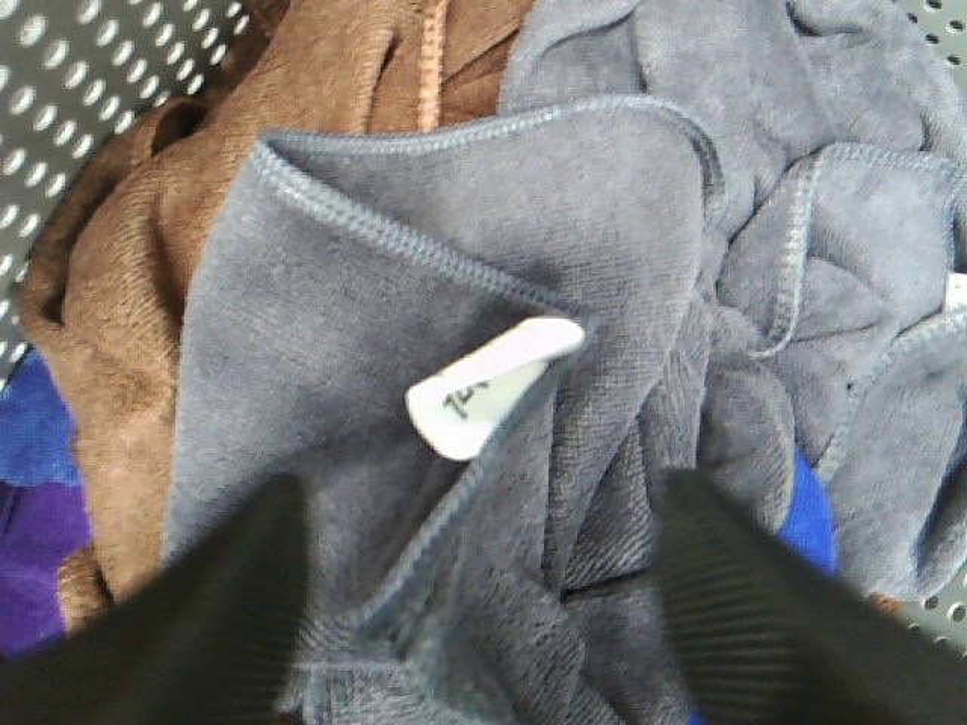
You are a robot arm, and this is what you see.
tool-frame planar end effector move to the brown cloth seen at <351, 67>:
2.9 centimetres to the left, then 6.8 centimetres up.
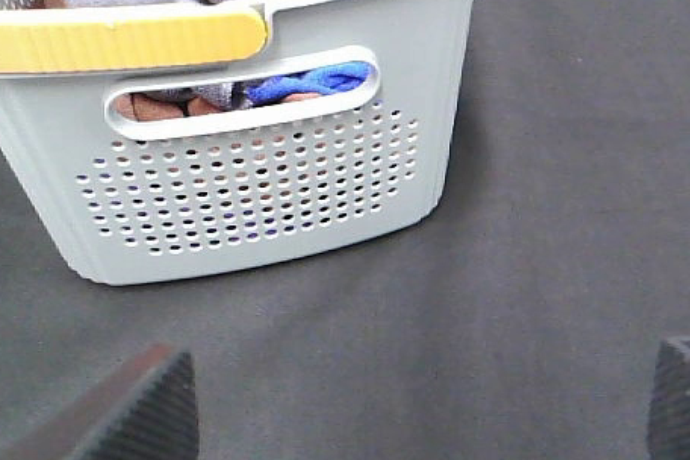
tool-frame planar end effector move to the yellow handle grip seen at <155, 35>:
10.1 centimetres to the left, then 2.8 centimetres up.
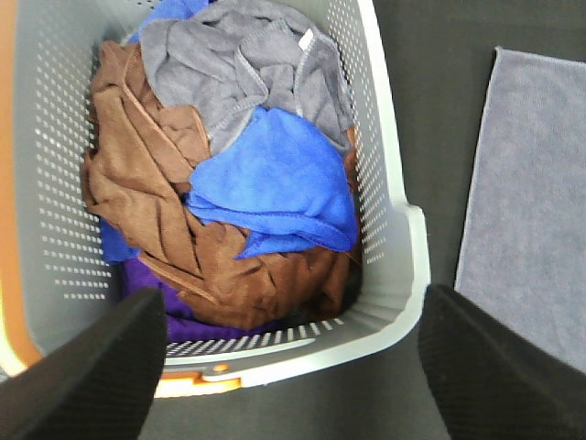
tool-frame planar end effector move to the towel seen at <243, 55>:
4.2 centimetres to the left, then 4.7 centimetres up.
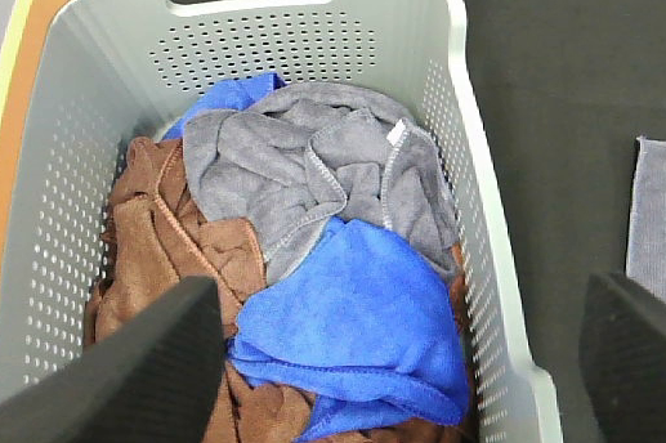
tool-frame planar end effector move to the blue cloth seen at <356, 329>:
2.6 centimetres to the left, then 18.5 centimetres down.
